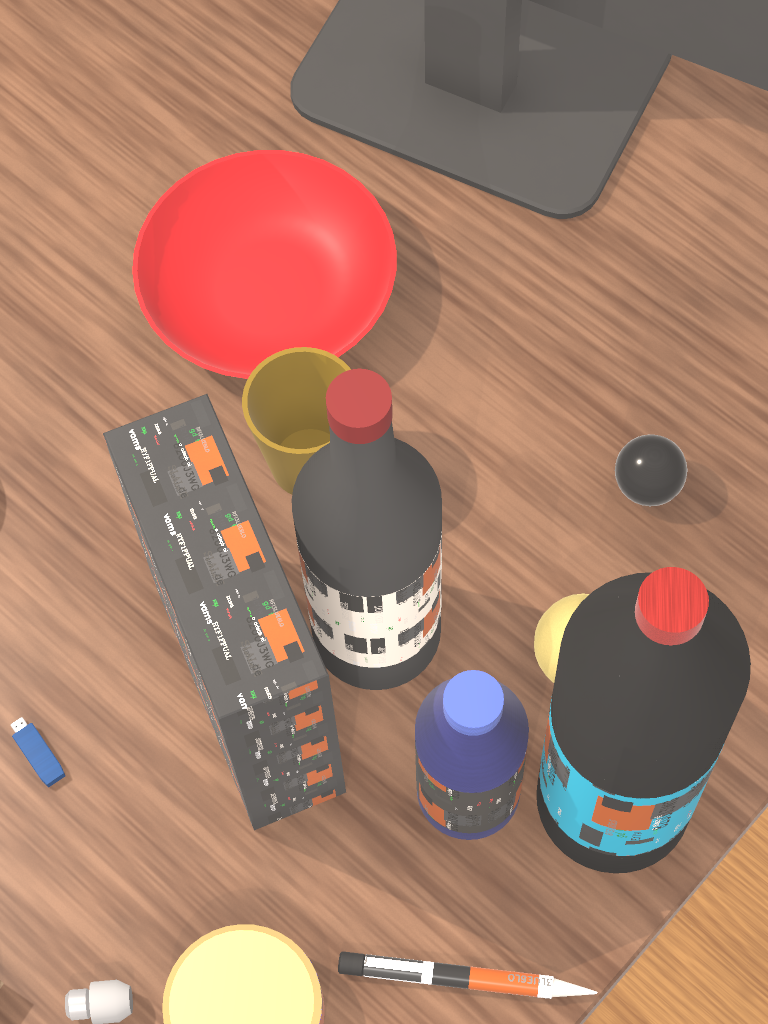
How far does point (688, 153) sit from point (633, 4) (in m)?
0.140

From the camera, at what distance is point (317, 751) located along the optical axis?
105.6 centimetres

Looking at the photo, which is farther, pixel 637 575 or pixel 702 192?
pixel 702 192

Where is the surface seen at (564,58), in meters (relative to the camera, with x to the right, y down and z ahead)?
(0.120, -0.300, 1.333)

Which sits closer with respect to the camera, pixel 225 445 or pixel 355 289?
pixel 225 445

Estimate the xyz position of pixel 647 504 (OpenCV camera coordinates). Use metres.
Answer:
(0.156, -0.004, 1.193)

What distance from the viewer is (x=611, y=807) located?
1.005 m

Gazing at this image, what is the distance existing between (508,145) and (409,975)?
0.538 metres

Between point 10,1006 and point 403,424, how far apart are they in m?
0.414

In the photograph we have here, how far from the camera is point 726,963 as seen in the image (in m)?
2.004

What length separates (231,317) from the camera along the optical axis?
1267 millimetres

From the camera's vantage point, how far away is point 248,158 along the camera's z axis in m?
1.278

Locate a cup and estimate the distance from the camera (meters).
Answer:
(290, 408), 1.211 meters

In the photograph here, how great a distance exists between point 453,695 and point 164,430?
0.644 ft

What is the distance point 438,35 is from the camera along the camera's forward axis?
1.274 m

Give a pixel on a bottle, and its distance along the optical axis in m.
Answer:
[369, 541], 0.986 m

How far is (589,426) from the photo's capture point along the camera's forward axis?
123.5 cm

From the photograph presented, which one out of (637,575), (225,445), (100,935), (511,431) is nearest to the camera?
(637,575)

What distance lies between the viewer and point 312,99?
4.345 feet
